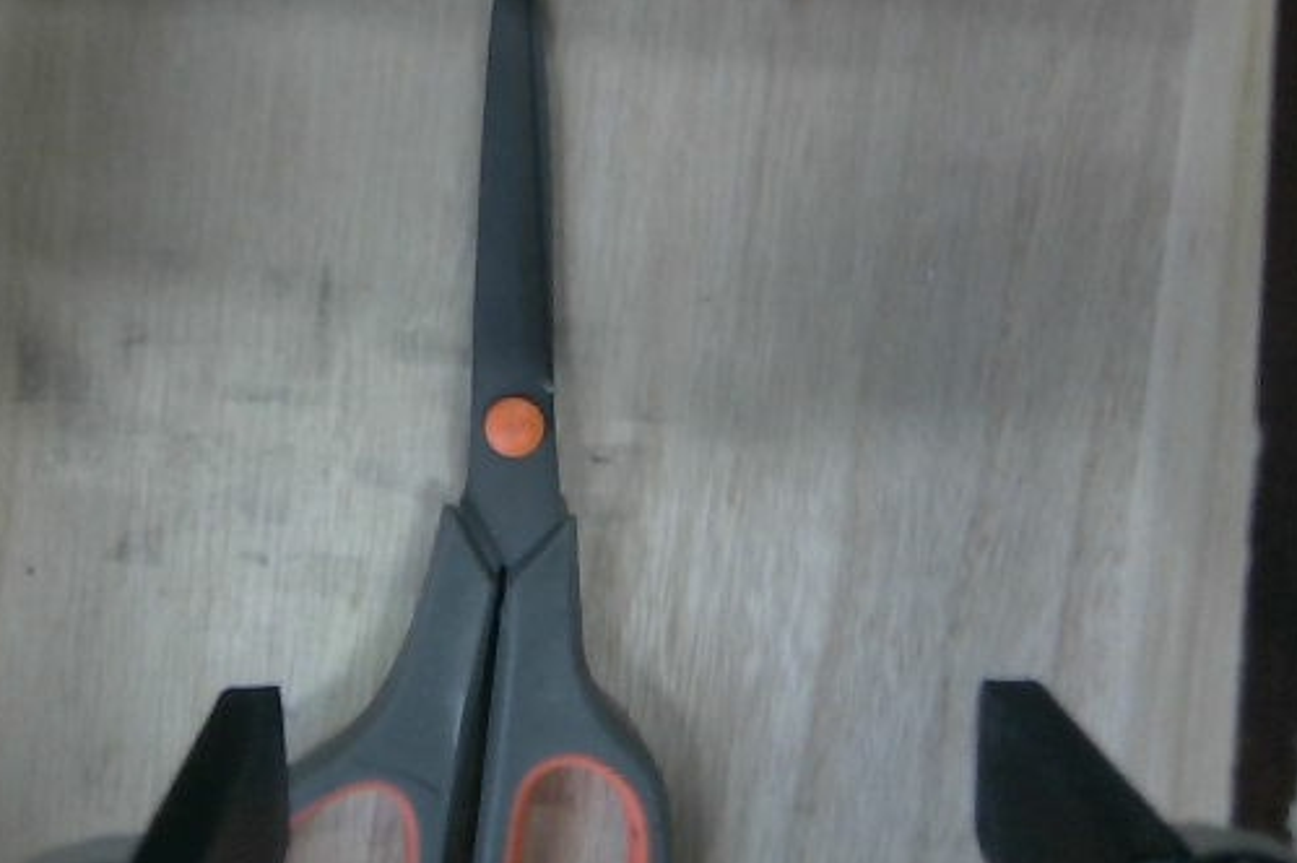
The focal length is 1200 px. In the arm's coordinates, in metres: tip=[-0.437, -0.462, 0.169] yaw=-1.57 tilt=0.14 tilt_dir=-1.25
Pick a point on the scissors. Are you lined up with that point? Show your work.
Scissors: at (515, 437)
Where the gripper would land: (570, 614)
Offset right in the picture ≈ -0.008 m
Offset up in the picture ≈ 0.030 m
Picture right, in the arm's axes = (cos(yaw), sin(yaw)) = (cos(-1.57), sin(-1.57)) = (0.001, -1.000)
Picture up, in the arm's axes = (-sin(yaw), cos(yaw)) = (1.000, 0.001)
Move = offset right × picture right + offset up × picture up = -0.008 × (0.001, -1.000) + 0.030 × (1.000, 0.001) = (0.030, 0.008) m
New position = tip + move = (-0.437, -0.462) + (0.030, 0.008) = (-0.407, -0.454) m
Distance to move = √(0.030² + 0.008²) = 0.031 m
Lined up (within 0.02 m)? 0.031 ≥ 0.02, so no
